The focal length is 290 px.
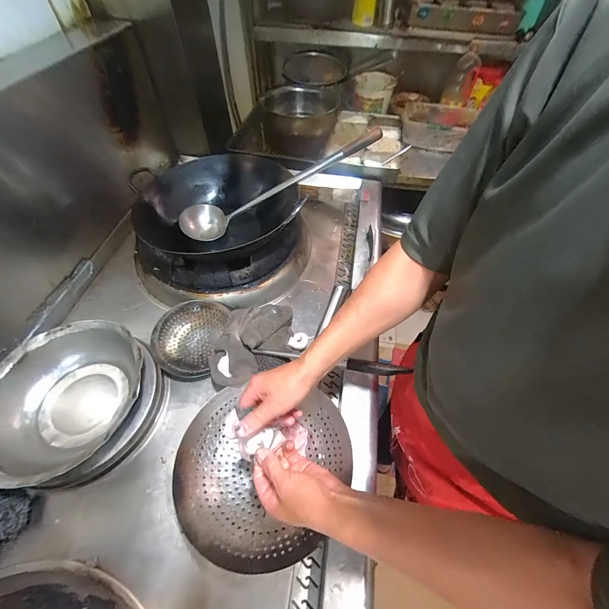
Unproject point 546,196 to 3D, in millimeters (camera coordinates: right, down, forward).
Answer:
(174, -77, 206)

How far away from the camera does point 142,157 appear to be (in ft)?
3.00

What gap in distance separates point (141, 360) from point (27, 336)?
312 millimetres

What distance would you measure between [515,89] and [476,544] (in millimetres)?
411

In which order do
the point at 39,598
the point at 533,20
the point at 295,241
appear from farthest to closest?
the point at 533,20 > the point at 295,241 > the point at 39,598

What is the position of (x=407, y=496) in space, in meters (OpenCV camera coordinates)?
(0.222, 0.415, 0.619)

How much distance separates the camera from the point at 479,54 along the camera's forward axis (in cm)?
121.8

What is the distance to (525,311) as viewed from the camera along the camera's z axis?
227 mm

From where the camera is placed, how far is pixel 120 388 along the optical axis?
0.63 meters

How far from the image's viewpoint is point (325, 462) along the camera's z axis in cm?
52.8

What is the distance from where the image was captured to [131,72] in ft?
2.92

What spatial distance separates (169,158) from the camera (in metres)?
1.07

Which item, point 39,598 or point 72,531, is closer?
point 39,598

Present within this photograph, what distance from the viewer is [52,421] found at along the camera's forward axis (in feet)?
1.88

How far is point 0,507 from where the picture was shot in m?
0.48

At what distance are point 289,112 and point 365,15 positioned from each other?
1.825 feet

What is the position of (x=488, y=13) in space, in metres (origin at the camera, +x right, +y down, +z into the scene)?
(0.749, -1.184, 1.165)

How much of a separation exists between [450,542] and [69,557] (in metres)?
0.61

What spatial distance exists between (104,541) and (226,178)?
91.9 cm

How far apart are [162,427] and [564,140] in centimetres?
72.3

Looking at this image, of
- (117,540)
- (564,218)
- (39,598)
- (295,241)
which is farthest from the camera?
(295,241)

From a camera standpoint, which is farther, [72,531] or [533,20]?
[533,20]

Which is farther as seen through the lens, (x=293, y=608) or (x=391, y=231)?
(x=391, y=231)
